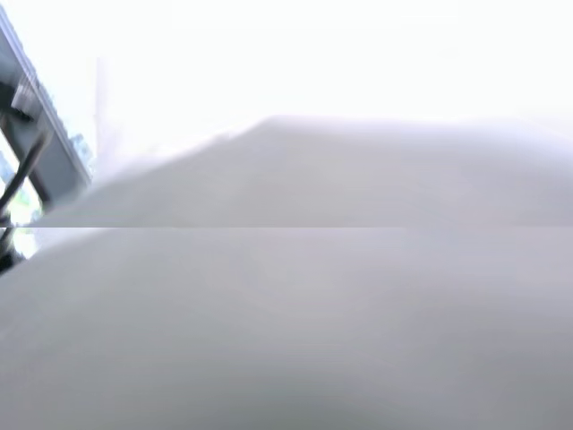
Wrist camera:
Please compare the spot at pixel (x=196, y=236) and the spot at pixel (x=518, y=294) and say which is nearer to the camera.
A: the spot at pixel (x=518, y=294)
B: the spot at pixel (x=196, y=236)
A
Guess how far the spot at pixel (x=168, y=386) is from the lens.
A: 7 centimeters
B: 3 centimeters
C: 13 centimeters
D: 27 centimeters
A
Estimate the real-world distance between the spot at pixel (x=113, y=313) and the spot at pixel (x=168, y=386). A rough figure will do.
3 centimeters
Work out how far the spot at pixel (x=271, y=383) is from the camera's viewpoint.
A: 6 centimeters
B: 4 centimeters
A
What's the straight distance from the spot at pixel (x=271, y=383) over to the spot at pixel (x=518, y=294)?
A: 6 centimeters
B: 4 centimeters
A
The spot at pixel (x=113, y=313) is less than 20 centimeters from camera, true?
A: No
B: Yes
B
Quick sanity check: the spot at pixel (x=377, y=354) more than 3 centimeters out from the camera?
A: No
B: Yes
B
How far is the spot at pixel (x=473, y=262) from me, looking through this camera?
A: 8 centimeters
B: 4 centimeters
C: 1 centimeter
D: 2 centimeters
A
